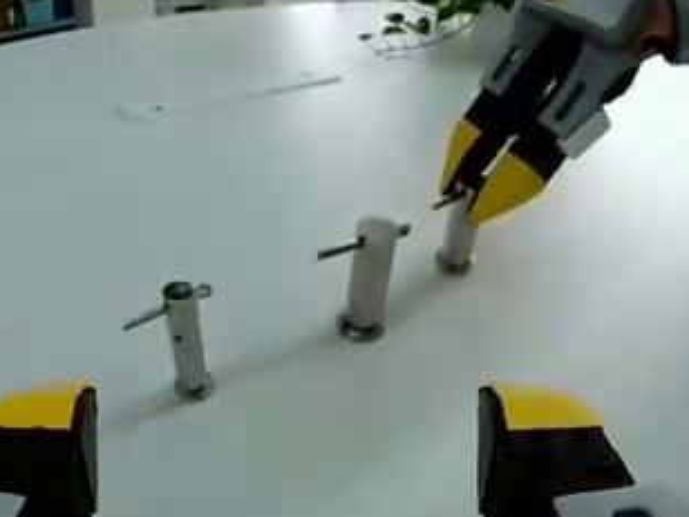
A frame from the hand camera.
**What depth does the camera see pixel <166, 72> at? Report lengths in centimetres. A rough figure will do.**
About 59 cm.

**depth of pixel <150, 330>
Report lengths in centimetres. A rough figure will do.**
About 24 cm.

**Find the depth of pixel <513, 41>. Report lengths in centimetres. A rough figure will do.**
About 25 cm.

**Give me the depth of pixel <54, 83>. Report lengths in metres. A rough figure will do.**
About 0.53 m.

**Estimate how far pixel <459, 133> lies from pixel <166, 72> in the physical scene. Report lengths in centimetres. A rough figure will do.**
About 48 cm.

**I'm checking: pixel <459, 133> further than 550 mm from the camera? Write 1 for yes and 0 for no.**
0

